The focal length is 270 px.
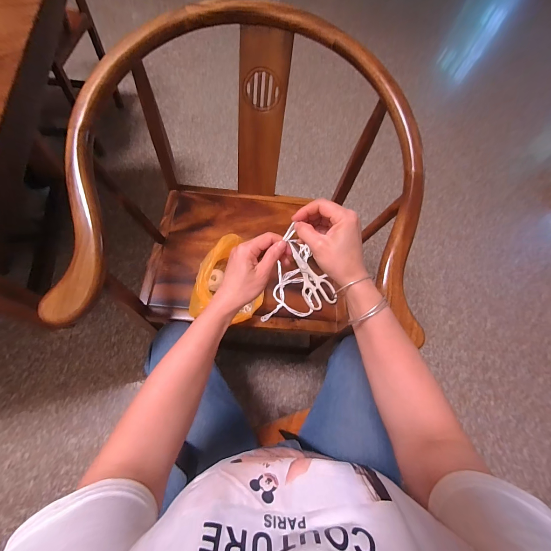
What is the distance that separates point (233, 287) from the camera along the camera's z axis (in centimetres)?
34.5

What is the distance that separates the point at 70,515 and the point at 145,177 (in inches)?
59.20

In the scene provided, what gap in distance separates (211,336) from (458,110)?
2296 millimetres

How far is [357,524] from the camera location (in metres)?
0.203

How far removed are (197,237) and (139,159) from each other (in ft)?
3.456

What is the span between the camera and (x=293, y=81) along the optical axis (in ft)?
6.197

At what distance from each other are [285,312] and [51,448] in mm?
932

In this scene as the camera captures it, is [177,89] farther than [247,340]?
Yes

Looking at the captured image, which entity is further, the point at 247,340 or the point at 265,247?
the point at 247,340

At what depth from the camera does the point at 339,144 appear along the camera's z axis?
5.329ft

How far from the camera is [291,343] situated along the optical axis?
107.6 centimetres

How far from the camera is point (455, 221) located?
1.425 metres

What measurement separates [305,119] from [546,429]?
6.195 ft

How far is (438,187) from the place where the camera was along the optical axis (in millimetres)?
1521

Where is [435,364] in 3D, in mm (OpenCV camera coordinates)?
(640, 357, 1094)

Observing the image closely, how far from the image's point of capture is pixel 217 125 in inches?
63.54

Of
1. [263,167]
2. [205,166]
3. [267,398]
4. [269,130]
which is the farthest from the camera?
[205,166]

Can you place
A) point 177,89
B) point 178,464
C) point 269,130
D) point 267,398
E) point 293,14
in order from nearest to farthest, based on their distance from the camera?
point 178,464 → point 293,14 → point 269,130 → point 267,398 → point 177,89

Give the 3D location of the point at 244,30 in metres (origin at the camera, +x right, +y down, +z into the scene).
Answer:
(-0.062, -0.497, 0.530)

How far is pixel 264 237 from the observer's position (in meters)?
0.363

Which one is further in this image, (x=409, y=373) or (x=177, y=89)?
(x=177, y=89)

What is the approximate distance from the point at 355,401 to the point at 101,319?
0.990 m

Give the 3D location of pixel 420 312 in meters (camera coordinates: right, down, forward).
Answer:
(0.628, 0.159, 1.178)
